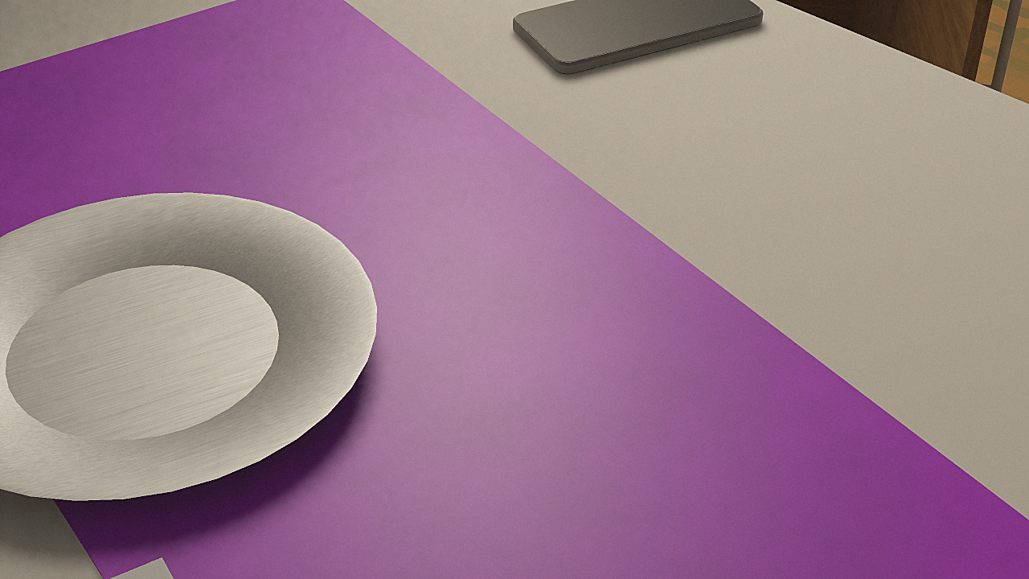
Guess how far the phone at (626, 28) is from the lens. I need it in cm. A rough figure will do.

90 cm

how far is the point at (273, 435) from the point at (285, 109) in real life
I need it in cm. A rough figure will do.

28 cm

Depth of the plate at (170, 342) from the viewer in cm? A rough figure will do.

68 cm

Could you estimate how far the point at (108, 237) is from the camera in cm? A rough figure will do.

73 cm

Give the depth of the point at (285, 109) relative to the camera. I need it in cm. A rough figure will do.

84 cm

